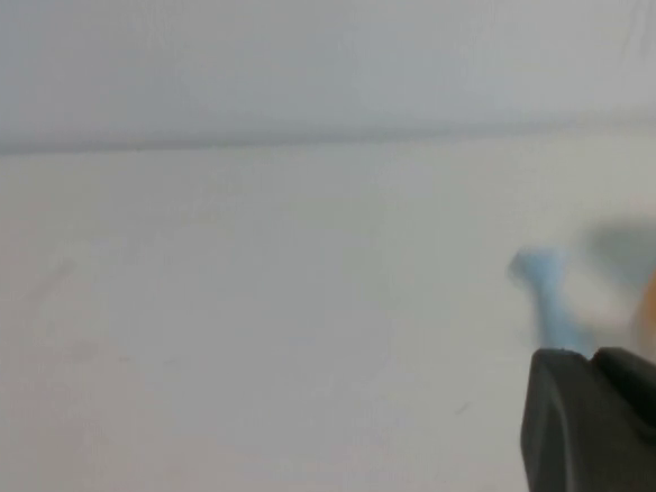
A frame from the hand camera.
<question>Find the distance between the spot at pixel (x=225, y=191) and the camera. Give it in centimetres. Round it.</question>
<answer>The depth is 67 centimetres.</answer>
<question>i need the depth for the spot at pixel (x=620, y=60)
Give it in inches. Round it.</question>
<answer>31 inches from the camera.</answer>
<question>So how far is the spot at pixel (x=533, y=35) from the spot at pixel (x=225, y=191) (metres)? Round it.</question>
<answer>The distance is about 0.38 metres.</answer>
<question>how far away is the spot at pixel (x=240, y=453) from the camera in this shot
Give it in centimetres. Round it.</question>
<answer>34 centimetres.</answer>
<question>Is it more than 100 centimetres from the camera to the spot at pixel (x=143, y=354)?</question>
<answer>No.</answer>
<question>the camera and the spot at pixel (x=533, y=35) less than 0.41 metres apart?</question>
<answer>No.</answer>
